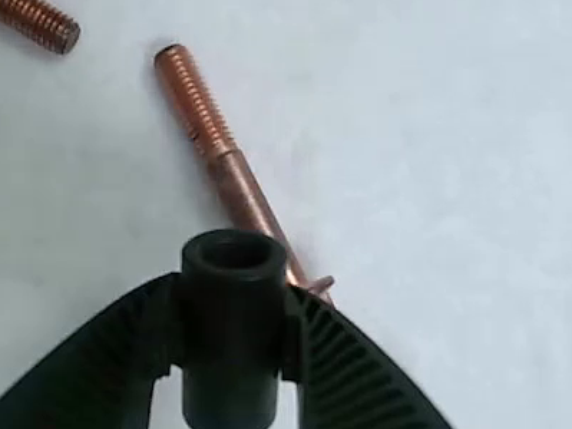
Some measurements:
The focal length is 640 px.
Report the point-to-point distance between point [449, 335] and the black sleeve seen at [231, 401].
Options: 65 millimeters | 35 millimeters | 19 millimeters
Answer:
65 millimeters
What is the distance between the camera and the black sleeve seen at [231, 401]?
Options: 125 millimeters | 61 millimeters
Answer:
125 millimeters
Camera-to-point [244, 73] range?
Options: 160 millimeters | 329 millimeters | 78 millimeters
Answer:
160 millimeters
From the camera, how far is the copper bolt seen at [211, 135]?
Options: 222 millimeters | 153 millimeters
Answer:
153 millimeters
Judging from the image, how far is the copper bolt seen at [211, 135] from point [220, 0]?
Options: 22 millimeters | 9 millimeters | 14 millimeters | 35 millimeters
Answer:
35 millimeters
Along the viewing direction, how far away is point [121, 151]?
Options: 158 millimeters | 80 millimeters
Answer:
158 millimeters
